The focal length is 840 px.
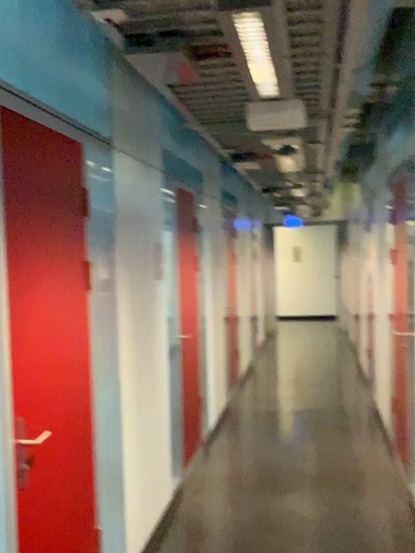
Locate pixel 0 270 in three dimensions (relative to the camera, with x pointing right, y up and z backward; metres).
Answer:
(-0.62, 0.02, -2.49)

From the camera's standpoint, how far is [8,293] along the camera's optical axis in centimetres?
254

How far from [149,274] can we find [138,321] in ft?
1.29

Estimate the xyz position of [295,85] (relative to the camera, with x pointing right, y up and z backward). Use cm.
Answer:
(32, 71, -322)

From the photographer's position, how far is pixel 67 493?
309 centimetres

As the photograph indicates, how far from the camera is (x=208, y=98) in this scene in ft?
12.5

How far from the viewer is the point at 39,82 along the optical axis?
3822mm

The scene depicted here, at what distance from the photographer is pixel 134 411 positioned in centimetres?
429

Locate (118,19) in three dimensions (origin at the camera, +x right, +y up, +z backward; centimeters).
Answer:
(-26, 74, -245)

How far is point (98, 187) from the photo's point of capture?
367 centimetres

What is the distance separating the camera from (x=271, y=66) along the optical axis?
2788 mm

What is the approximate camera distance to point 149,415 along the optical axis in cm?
469

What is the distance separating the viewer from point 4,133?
259 cm
